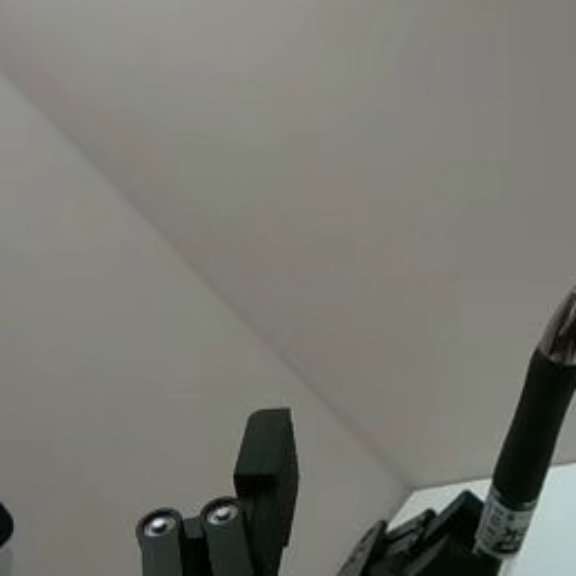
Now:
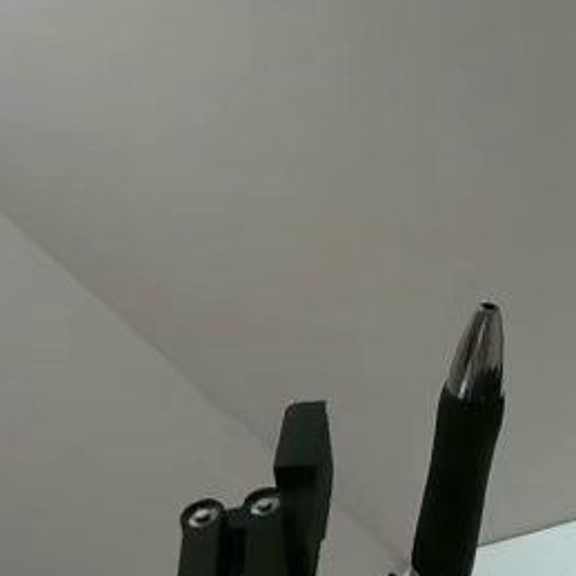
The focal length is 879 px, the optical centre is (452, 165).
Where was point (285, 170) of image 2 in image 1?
[341, 121]
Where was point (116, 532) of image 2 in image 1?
[153, 439]
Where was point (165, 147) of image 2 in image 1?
[226, 89]
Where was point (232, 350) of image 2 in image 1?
[267, 281]
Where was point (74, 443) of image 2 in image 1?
[119, 355]
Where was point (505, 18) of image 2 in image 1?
[568, 4]
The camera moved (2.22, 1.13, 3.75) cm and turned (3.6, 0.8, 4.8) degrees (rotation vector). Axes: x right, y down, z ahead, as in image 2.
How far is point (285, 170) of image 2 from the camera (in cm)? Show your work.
Match in image 1: (341, 121)
Lens distortion: small
Without the rotation = (341, 121) rotated by (-3.6, -0.8, -4.8) degrees = (328, 186)
Shift in x = 328 - 285 = 43 px
Pixels from centre = 328 - 452 = -124 px
Depth = (focal length * move right - pixels from centre * move ahead) / shift = (879 * 2.22 - (-124) * 3.75) / 43 = (1951.38 - (-465)) / 43 = 2416.38 / 43 = 56.2 cm
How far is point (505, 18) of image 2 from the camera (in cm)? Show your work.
Match in image 1: (568, 4)
Lens distortion: small
Without the rotation = (568, 4) rotated by (-3.6, -0.8, -4.8) degrees = (543, 52)
Shift in x = 543 - 505 = 38 px
Pixels from centre = 543 - 452 = 91 px
Depth = (focal length * move right - pixels from centre * move ahead) / shift = (879 * 2.22 - 91 * 3.75) / 38 = (1951.38 - 341.25) / 38 = 1610.13 / 38 = 42.4 cm
